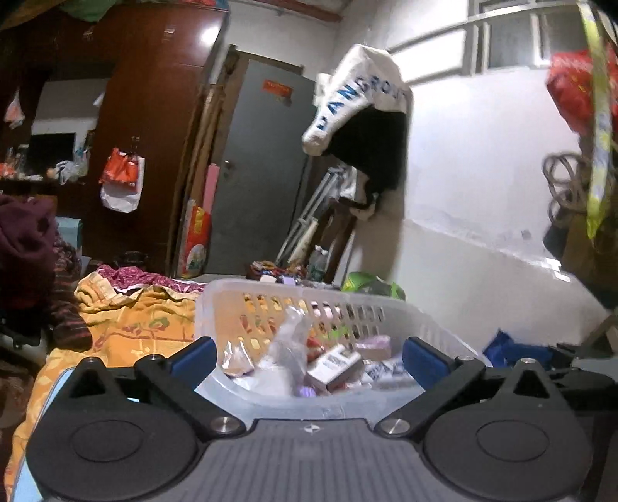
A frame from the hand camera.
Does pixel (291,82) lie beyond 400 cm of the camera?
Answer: No
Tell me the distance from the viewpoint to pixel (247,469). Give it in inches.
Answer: It's about 1.8 in away.
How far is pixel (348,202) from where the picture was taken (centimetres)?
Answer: 136.1 cm or so.
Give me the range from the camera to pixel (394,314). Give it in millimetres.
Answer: Looks like 382 mm.
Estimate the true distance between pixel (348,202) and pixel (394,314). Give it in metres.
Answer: Looks like 1.062 m.
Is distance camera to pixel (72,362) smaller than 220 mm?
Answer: No
